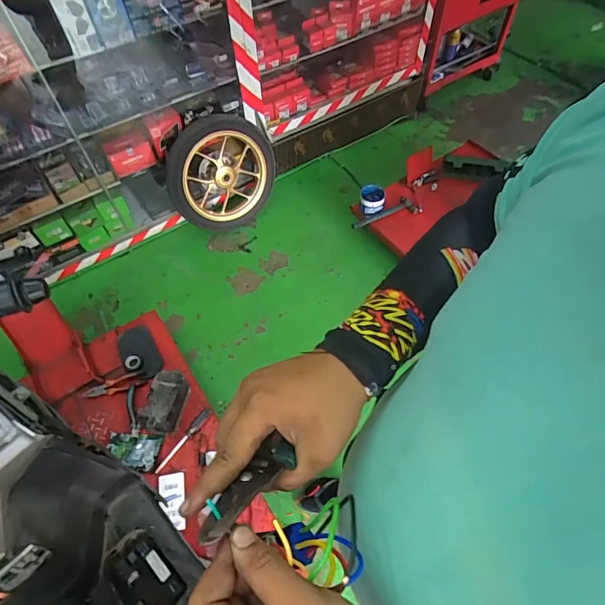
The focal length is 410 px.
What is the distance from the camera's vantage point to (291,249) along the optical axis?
72.89 inches

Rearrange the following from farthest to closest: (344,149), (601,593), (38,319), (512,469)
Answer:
(344,149) → (38,319) → (512,469) → (601,593)

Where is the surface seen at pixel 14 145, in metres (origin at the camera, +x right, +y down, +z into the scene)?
(-1.001, -0.545, 1.431)

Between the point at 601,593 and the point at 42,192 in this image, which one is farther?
the point at 42,192

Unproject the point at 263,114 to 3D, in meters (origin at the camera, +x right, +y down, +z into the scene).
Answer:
(-0.175, -0.846, 1.850)

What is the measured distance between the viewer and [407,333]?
353 millimetres

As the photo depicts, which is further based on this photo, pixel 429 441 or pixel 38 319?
pixel 38 319

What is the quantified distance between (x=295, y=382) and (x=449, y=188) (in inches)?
70.02

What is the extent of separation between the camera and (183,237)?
1869 millimetres

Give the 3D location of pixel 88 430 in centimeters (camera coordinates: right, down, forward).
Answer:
(-67.8, 40.5, 130.5)

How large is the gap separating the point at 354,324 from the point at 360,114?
205.4 centimetres

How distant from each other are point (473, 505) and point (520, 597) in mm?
43

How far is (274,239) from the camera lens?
1863 millimetres

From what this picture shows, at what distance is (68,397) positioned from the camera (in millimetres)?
1370

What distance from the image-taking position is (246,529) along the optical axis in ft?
0.85

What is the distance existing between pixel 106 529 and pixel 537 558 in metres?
0.98

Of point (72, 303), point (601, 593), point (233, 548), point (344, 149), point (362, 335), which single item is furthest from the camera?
point (344, 149)

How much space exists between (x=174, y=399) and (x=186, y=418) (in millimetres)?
82

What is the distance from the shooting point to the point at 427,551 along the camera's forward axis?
247 millimetres

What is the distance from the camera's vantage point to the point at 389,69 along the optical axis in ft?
6.85

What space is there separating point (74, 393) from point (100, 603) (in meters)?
0.72

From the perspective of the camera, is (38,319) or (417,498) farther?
(38,319)

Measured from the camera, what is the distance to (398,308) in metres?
0.36
